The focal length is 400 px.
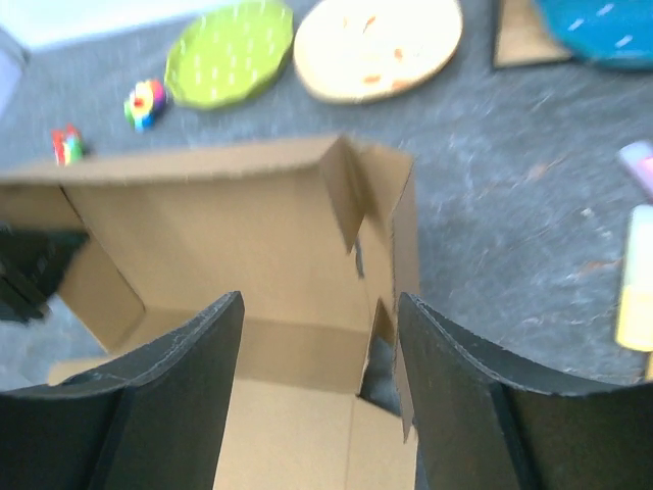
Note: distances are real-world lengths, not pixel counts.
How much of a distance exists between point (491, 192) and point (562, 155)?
0.239 feet

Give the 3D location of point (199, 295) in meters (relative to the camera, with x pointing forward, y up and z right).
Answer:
(0.392, -0.049, -0.123)

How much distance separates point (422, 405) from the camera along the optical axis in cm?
11.1

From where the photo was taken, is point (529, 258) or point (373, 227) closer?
point (373, 227)

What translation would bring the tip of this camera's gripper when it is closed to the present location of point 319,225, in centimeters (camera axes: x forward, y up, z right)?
(14.9, 3.6, -0.2)

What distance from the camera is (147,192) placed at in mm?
324

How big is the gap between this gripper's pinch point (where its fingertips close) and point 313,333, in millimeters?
225

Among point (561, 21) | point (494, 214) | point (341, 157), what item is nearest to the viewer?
point (341, 157)

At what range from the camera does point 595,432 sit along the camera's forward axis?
4.6 centimetres

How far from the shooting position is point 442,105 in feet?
1.40

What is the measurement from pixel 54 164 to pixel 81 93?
41.7 cm

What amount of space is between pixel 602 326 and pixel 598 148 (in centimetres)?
16.4

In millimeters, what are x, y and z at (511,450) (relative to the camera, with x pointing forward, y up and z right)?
(60, -31, 29)

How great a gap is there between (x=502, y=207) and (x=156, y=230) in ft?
1.02

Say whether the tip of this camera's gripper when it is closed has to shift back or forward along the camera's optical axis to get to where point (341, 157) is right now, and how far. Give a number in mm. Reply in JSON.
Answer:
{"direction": "forward", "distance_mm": 91}

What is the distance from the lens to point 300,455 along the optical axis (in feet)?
1.08

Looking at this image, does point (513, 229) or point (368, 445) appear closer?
point (368, 445)

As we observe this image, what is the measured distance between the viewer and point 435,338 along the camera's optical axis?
100 mm

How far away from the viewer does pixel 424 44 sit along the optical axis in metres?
0.45

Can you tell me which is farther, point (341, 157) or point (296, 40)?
point (296, 40)

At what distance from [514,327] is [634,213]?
0.13 m

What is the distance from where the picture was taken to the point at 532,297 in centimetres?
32.7

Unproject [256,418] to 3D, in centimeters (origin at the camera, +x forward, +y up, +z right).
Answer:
(35.2, -15.2, -6.0)

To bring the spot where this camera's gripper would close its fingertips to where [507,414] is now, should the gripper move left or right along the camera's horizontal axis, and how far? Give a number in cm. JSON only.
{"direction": "right", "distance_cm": 3.0}

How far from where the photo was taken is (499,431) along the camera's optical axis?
0.06 m

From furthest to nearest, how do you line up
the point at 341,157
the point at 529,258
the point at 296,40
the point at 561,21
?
the point at 296,40
the point at 561,21
the point at 529,258
the point at 341,157

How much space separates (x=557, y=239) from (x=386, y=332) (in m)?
0.17
